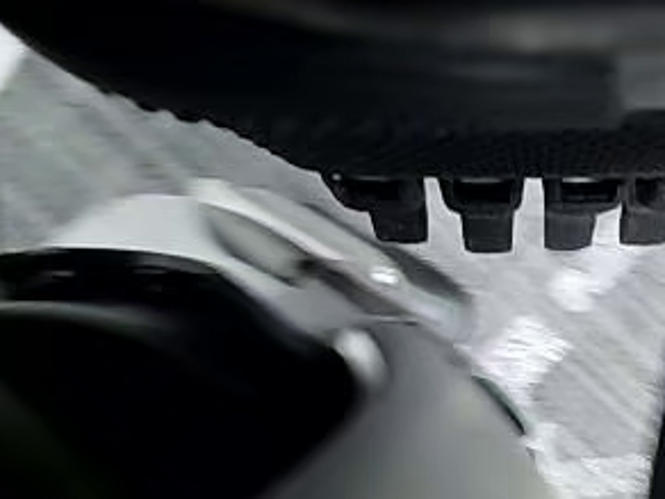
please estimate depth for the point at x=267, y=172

Approximately 25.9 in.

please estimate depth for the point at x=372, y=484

Approximately 3.8 in.

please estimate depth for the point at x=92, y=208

Approximately 27.4 in.

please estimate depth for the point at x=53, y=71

Approximately 27.2 in.

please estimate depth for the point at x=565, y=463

Approximately 24.6 in.

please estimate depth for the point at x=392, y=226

Approximately 5.0 in.

